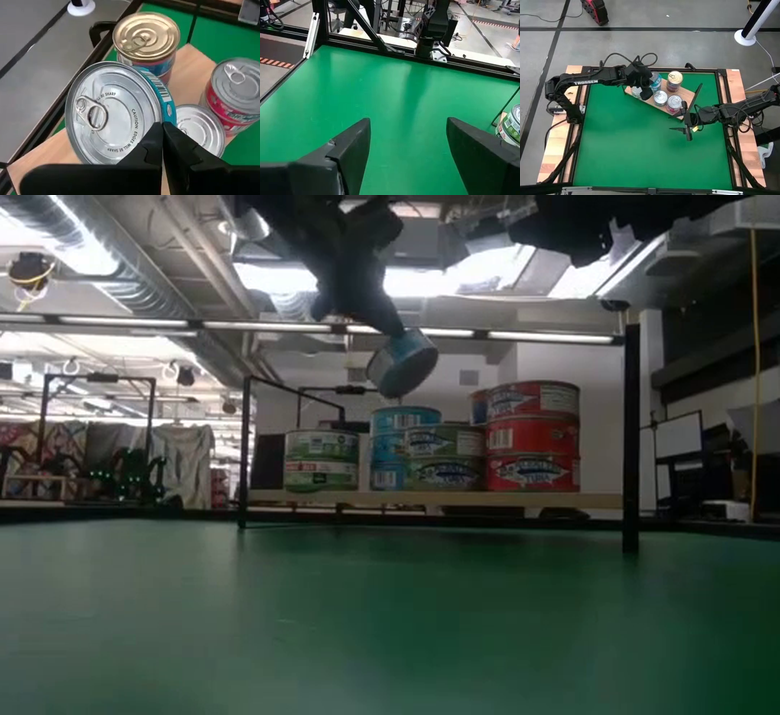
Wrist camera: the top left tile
(1) Tell me how far into the scene the teal-labelled tin at (110, 117) sits, measured from the camera.
a. 0.397 metres
b. 0.698 metres
c. 0.128 metres
d. 0.225 metres
Solution: c
(2) is the surface at (185, 58) more distant from the lens than the surface at (136, 24)
a. No
b. Yes
Solution: b
(3) The surface at (187, 119) — depth?
a. 0.228 metres
b. 0.087 metres
c. 0.141 metres
Solution: a
(4) The surface at (207, 103) vs the surface at (100, 24), which is nearer the lens?
a. the surface at (100, 24)
b. the surface at (207, 103)
Solution: b
(5) From where the camera stands, is the surface at (83, 9) or the surface at (93, 84) closer?
a. the surface at (83, 9)
b. the surface at (93, 84)
Solution: b
(6) Length of the straight line joining the teal-labelled tin at (110, 117) and the surface at (100, 24)?
a. 0.381 metres
b. 0.647 metres
c. 0.224 metres
Solution: a
